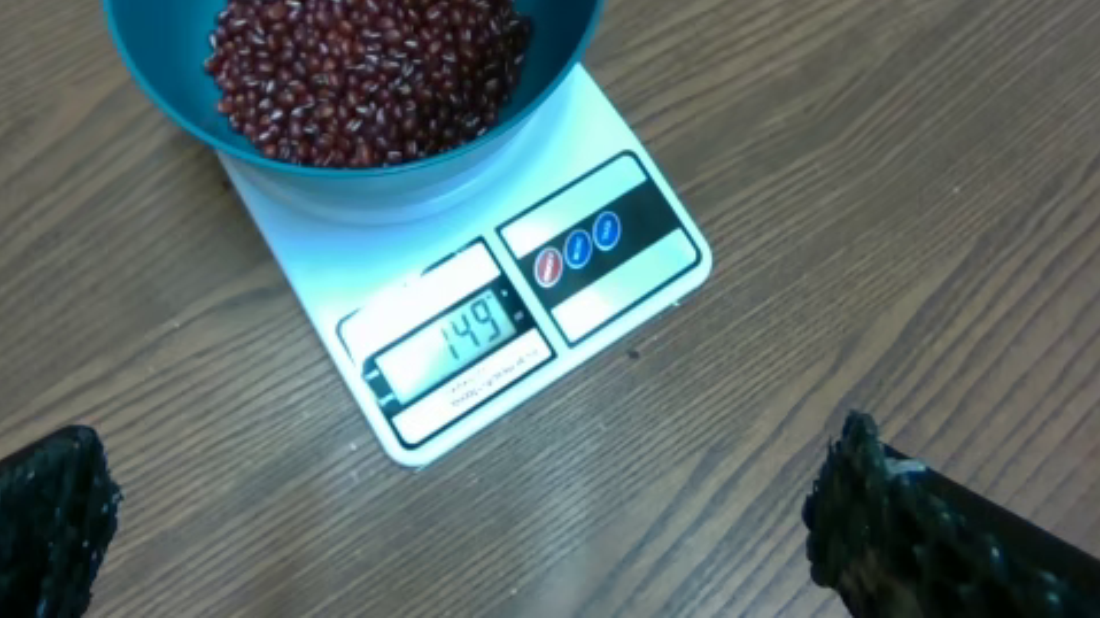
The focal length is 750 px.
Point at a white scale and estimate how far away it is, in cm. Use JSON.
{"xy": [467, 292], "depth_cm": 29.3}
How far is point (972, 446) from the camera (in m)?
0.296
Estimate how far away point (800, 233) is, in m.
0.325
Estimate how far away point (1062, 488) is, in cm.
29.2
